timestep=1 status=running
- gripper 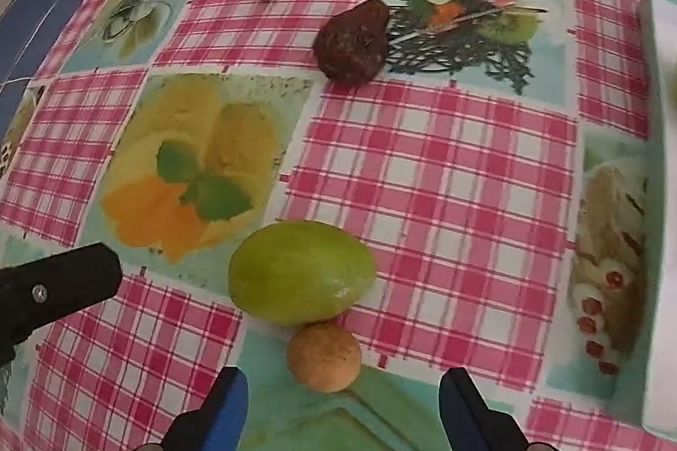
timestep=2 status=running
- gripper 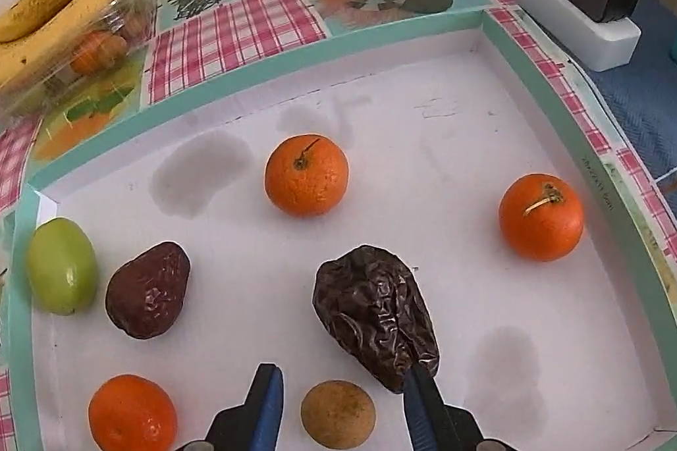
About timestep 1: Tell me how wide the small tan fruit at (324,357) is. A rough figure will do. Something like 3 centimeters.
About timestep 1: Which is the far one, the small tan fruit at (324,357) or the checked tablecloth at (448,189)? The checked tablecloth is more distant.
